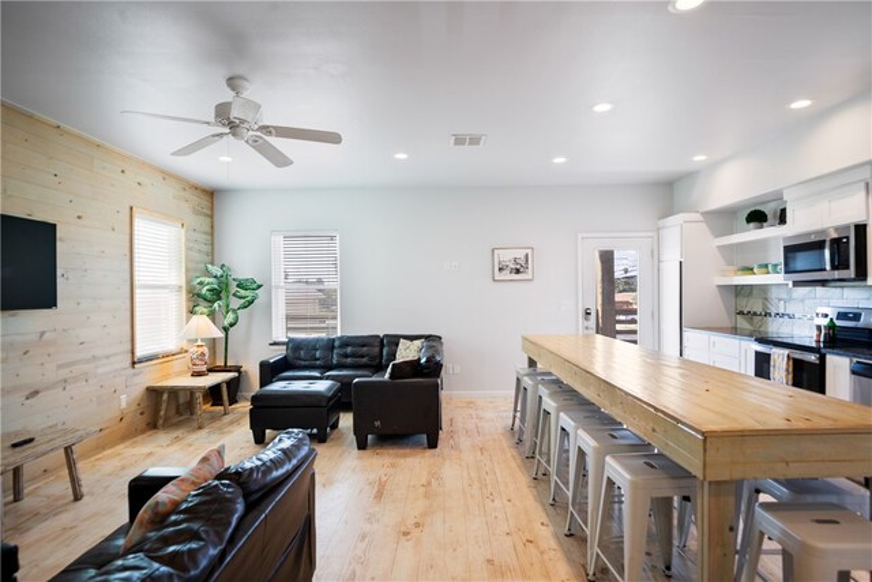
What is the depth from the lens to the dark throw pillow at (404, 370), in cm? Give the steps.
Edge pixels: (386, 372), (419, 367)
True span parallel to the image plane: about 30.0 cm
Span in the image = sqrt((419 - 386)^2 + (372 - 367)^2) = 33 px
Focal length: about 430 px
Distance = focal length * true span / span in the image = 430 * 30.0 / 33 = 390.9 cm
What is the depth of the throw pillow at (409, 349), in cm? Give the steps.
Edge pixels: (394, 360), (424, 339)
True span parallel to the image plane: about 42.6 cm
Span in the image = sqrt((424 - 394)^2 + (360 - 339)^2) = 37 px
Distance = focal length * true span / span in the image = 430 * 42.6 / 37 = 495.1 cm
